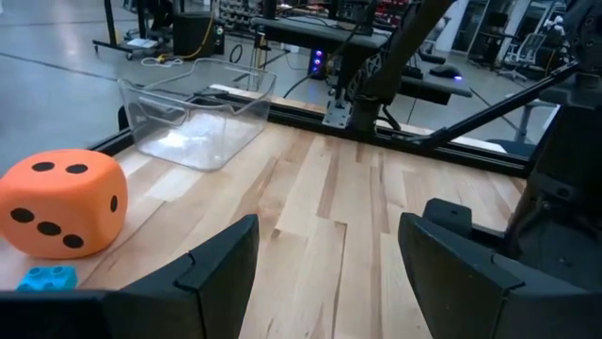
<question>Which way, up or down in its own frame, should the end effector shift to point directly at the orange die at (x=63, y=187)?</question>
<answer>Move down.</answer>
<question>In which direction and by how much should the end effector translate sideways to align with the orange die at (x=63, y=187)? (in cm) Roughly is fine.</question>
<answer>Roughly 22 cm to the left.</answer>
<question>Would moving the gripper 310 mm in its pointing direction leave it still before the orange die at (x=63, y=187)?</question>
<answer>No.</answer>
